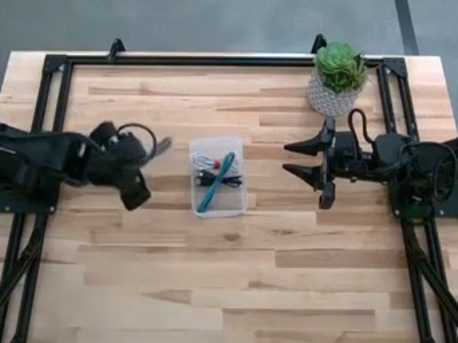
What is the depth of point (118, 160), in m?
0.732
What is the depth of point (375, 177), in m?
0.802
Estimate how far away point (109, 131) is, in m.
0.886
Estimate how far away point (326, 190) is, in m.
0.762
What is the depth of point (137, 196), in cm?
84.5
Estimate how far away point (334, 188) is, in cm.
76.6
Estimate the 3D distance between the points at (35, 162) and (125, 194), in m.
0.202
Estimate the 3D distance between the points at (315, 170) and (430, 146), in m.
0.220
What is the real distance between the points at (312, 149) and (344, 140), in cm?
9.9
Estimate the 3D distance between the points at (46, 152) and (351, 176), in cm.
55.2
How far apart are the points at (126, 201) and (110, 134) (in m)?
0.142
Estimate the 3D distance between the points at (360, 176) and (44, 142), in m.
0.573
